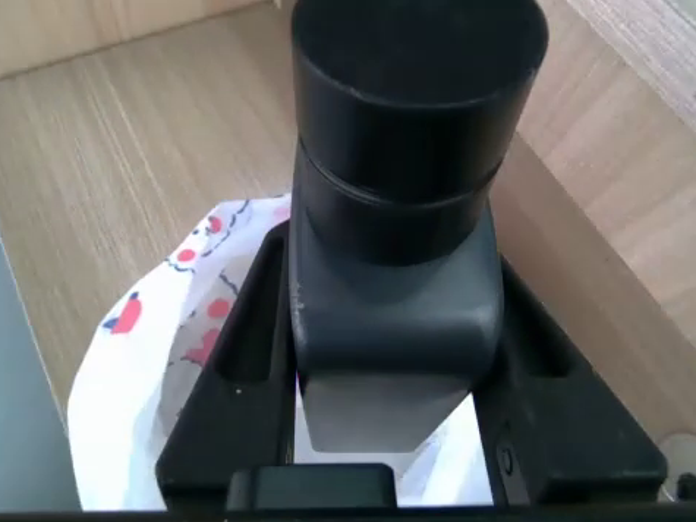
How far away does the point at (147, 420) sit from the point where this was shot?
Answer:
Approximately 246 mm
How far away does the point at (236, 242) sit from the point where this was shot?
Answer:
Approximately 329 mm
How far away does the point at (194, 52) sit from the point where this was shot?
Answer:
Approximately 493 mm
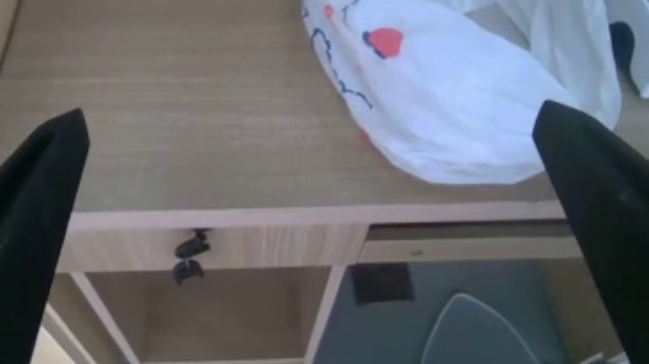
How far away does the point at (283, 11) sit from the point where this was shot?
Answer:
Approximately 554 mm
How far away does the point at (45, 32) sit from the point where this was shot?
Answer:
Approximately 505 mm
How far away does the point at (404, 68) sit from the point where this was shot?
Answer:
Approximately 409 mm
